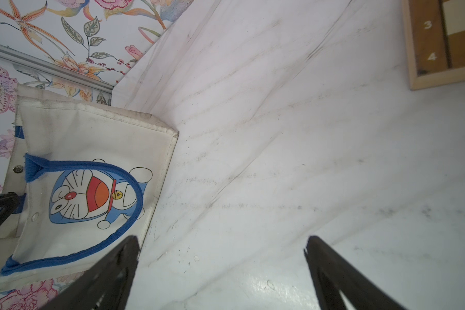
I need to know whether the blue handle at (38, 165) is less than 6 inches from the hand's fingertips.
nope
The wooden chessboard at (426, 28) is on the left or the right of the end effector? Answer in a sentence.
Aligning the TCP with the wooden chessboard at (426, 28) requires a shift to the right.
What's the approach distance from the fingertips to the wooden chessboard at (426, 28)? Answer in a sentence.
The forward distance from the fingertips along the approach axis to the wooden chessboard at (426, 28) is 100 millimeters.
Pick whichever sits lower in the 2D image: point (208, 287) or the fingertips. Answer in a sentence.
Point (208, 287) is lower in the 2D image.
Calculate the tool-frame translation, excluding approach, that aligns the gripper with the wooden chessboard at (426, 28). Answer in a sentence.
The gripper should go 160 millimeters to the right and 106 millimeters up.
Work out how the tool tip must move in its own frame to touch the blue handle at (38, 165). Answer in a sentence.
You'd move 250 millimeters to the left, 36 millimeters down and 136 millimeters forward.
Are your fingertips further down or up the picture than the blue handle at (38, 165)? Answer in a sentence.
The fingertips are further down in the picture.
